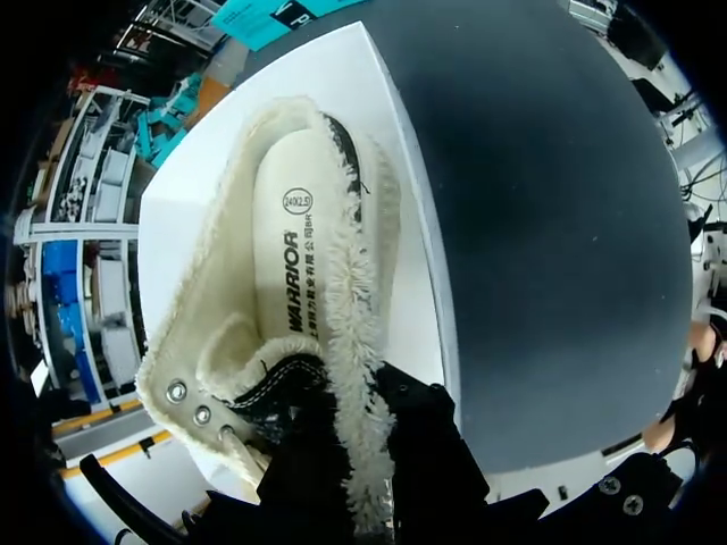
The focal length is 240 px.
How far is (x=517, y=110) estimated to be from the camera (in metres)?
0.17

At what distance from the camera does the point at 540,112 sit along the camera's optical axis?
156 millimetres

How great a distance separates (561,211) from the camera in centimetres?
16.2

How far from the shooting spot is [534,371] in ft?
0.58

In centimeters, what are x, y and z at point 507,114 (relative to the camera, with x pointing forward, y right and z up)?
(17.0, 13.9, 16.7)

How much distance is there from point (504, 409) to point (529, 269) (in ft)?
0.46

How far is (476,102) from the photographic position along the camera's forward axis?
0.591 feet

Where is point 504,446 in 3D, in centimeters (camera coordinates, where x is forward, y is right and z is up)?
(18.4, 14.8, -18.5)

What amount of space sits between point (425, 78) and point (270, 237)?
0.823 feet

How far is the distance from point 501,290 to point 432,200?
3.98 inches

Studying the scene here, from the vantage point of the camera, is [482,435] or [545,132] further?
[482,435]

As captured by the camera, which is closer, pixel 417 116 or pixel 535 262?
pixel 535 262

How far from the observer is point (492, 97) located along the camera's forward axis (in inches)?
6.81

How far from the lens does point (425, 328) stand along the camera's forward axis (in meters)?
0.21

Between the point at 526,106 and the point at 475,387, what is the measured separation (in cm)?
29.4

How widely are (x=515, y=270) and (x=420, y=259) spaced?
0.283ft

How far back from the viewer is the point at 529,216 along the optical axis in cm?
17.4

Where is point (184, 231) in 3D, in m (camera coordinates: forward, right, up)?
(0.240, -0.242, 0.062)

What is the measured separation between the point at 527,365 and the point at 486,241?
0.12 metres

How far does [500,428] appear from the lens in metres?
0.19
